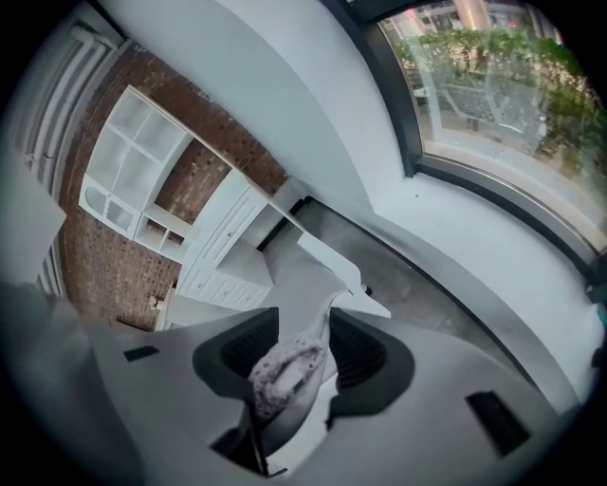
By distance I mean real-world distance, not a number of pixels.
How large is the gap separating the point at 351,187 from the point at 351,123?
270 millimetres

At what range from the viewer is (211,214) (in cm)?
106.6

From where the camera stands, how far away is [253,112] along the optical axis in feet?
1.92

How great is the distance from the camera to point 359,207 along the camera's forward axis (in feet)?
2.23

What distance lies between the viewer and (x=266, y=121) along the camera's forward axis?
1.966ft

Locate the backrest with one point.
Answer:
(282, 373)

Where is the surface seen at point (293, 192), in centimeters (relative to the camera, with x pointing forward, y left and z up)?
(150.9, 12.3, 52.5)

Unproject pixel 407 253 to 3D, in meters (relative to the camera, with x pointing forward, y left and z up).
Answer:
(0.633, -0.516, -0.067)

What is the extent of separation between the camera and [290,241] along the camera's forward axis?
4.785 feet

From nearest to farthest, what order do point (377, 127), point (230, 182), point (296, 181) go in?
point (377, 127) → point (230, 182) → point (296, 181)

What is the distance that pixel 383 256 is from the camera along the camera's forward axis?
837 mm

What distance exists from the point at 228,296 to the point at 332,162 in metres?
1.21

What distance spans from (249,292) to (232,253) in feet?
1.23

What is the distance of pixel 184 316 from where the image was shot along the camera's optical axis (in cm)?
117.0

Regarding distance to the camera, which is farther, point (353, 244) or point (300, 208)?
point (300, 208)

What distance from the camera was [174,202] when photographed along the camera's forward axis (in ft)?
3.40

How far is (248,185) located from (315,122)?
50.3 cm

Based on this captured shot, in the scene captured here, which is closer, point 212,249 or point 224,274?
point 212,249
